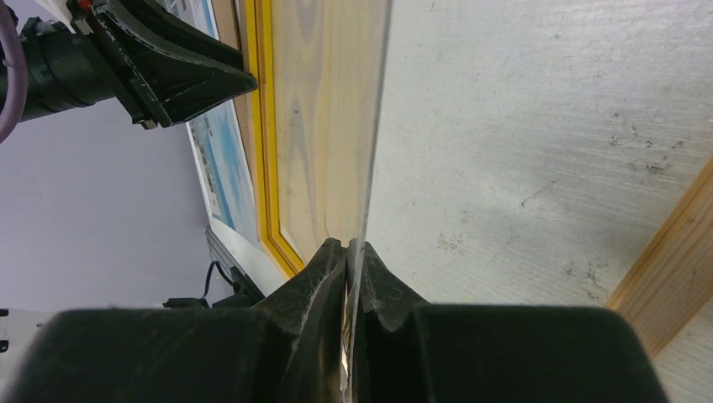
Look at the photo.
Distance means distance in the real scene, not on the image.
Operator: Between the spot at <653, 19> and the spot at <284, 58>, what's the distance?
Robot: 254 millimeters
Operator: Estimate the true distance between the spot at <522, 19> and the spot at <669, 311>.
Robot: 116 millimeters
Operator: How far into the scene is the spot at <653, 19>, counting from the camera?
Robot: 107 millimeters
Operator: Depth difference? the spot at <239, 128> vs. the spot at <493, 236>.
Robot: 264 millimeters
